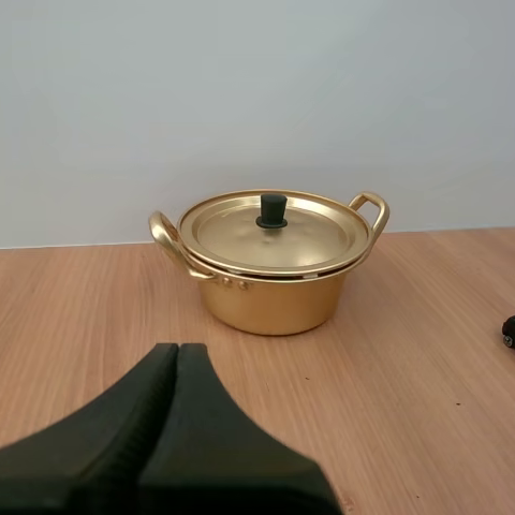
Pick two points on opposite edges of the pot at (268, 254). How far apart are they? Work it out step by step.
Actual size: about 13.2 cm
Edges: (269, 190), (269, 334)
Size in pixels = 334 - 190 = 144 px
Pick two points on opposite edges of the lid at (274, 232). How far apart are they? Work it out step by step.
Actual size: about 16.6 cm
Edges: (180, 232), (370, 232)
Size in pixels = 370 - 180 = 190 px
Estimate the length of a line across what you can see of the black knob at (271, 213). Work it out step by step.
Actual size: about 3.0 cm
Edges: (271, 194), (271, 227)
Size in pixels = 227 - 194 = 33 px
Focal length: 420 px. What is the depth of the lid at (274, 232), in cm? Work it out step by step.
Distance from the camera = focal length * actual size / size in pixels = 420 * 16.6 / 190 = 36.7 cm
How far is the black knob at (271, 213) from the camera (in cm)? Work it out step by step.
Distance from the camera = focal length * actual size / size in pixels = 420 * 3.0 / 33 = 38.2 cm
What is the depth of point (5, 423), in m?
0.27
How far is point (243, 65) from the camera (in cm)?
41.7
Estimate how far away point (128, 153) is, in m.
0.45
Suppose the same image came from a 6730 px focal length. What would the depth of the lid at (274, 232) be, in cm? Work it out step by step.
Distance from the camera = focal length * actual size / size in pixels = 6730 * 16.6 / 190 = 588.0 cm
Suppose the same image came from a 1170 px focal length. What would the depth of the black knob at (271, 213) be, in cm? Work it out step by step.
Distance from the camera = focal length * actual size / size in pixels = 1170 * 3.0 / 33 = 106.4 cm
